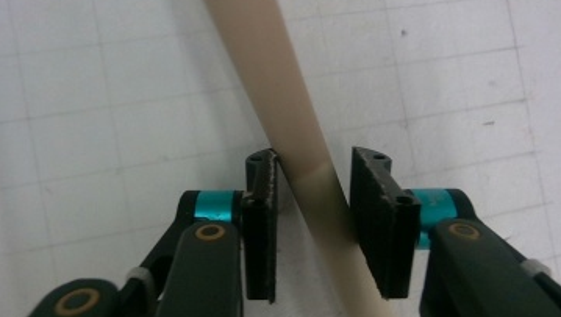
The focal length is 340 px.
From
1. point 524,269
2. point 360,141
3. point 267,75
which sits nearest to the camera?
point 524,269

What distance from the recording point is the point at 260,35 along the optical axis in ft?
0.308

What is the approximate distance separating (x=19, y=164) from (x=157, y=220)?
0.144 ft

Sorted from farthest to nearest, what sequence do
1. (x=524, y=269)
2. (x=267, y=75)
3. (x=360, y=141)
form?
(x=360, y=141) → (x=267, y=75) → (x=524, y=269)

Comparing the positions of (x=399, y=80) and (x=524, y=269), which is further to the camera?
(x=399, y=80)

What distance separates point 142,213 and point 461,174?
0.358 ft

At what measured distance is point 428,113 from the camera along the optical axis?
0.394 feet

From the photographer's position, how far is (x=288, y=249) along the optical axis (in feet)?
0.364

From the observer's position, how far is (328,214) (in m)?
0.093

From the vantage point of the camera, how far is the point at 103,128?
10.5 centimetres

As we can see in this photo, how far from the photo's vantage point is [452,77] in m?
0.122

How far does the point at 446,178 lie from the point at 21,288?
0.141 m

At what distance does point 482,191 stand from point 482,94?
0.115 feet

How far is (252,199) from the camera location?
0.068m

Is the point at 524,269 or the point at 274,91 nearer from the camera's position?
the point at 524,269

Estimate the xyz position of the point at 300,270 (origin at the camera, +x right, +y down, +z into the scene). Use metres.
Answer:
(0.007, 0.037, 0.111)

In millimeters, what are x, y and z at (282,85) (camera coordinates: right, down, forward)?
(0, -20, 94)

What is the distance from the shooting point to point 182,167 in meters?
0.108

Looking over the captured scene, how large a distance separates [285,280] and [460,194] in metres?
0.060

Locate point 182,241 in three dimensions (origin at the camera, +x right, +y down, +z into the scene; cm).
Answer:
(-1.9, 1.6, 6.4)

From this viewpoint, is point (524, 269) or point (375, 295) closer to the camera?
point (524, 269)

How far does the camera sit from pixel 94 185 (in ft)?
0.341
